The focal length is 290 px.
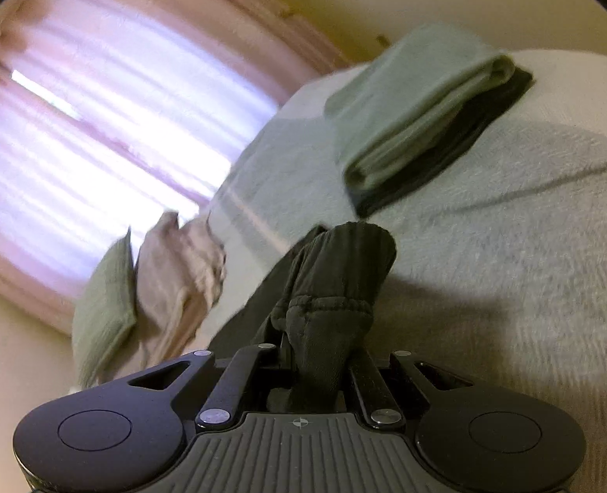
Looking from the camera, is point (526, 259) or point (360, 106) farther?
point (360, 106)

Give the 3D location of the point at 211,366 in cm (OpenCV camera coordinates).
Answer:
(-2.7, 3.6, 7.7)

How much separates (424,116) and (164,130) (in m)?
1.357

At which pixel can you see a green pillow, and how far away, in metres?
(105,305), 0.612 metres

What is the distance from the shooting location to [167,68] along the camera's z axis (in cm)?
106.8

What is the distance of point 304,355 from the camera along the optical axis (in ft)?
0.284

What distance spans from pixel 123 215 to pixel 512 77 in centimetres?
165.0

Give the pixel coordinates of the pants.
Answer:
(332, 289)

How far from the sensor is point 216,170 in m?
1.478

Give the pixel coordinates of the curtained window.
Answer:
(105, 129)

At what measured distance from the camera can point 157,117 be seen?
1.198 metres

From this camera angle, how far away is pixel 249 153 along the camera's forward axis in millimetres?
981

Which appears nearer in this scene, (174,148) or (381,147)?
(381,147)

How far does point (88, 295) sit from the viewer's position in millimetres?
658

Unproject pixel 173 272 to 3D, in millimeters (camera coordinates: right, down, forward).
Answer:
(-310, 60, 638)

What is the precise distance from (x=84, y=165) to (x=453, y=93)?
5.116ft

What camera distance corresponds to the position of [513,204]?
0.672 feet

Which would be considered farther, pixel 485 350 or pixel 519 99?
pixel 519 99

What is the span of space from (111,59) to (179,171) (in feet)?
2.362

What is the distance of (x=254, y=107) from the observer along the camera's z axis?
1.388 meters
